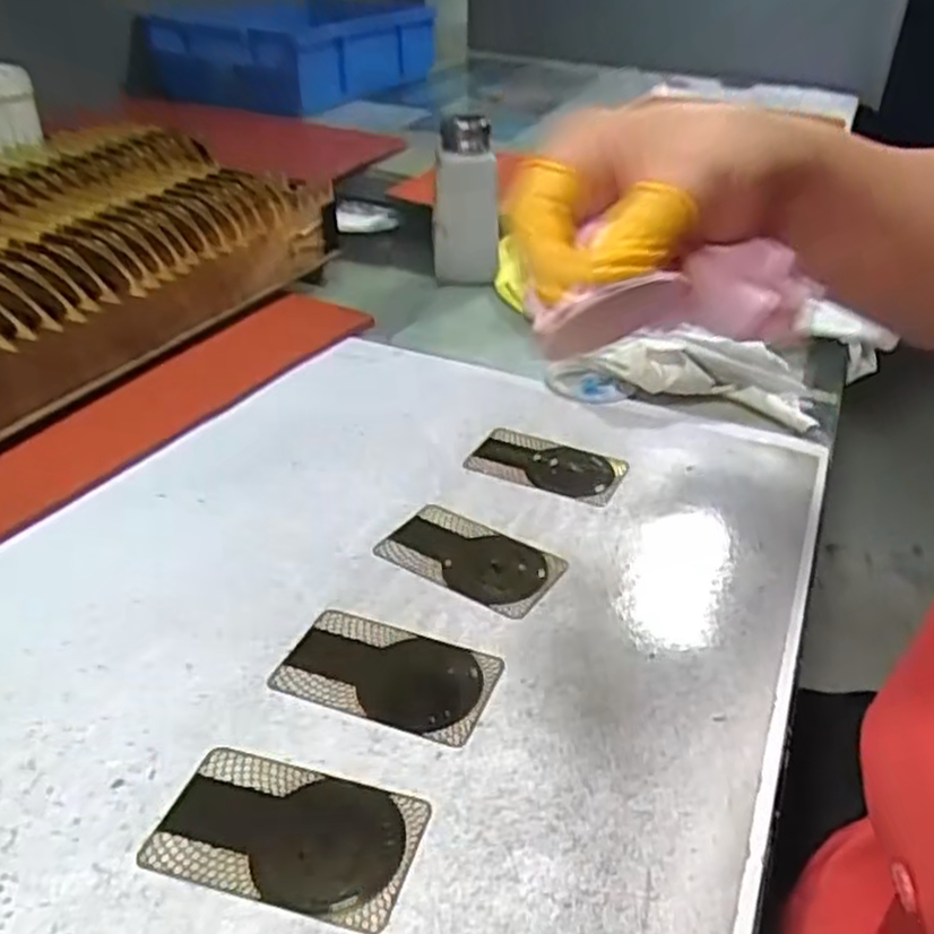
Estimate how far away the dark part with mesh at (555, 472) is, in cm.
48.2
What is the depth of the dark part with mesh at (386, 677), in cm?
34.9
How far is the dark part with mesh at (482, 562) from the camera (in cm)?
41.4
